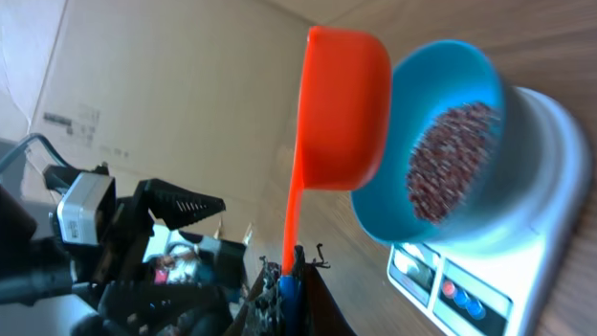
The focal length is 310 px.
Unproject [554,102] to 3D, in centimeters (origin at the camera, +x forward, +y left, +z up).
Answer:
(23.4, -19.5, 5.0)

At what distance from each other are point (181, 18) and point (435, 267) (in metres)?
0.868

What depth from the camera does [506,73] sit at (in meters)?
0.301

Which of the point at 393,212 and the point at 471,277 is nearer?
the point at 471,277

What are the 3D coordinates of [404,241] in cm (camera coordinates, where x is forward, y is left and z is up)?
(22.1, -7.5, -5.2)

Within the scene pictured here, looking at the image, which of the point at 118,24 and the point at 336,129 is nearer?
the point at 336,129

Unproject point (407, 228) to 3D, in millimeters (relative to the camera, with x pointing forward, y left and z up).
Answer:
(282, -99, -55)

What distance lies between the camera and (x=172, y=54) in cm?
85.9

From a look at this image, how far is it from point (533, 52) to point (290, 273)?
325 millimetres

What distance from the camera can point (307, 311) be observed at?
0.215ft

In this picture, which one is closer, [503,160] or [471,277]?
[503,160]

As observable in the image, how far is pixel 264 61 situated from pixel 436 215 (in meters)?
0.790

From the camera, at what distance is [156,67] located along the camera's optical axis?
857 millimetres

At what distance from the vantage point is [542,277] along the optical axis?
0.707 feet

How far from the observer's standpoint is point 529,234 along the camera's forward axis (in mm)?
221

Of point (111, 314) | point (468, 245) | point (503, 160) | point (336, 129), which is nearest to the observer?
point (336, 129)

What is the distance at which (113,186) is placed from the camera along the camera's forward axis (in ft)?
0.837

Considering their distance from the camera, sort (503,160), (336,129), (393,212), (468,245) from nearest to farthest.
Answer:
1. (336,129)
2. (503,160)
3. (468,245)
4. (393,212)

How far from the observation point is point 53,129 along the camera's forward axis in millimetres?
838

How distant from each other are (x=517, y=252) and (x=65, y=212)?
0.326 m

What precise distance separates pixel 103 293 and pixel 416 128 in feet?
1.050

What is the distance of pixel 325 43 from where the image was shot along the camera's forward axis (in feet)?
0.339

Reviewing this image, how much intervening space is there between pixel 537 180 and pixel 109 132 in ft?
3.179
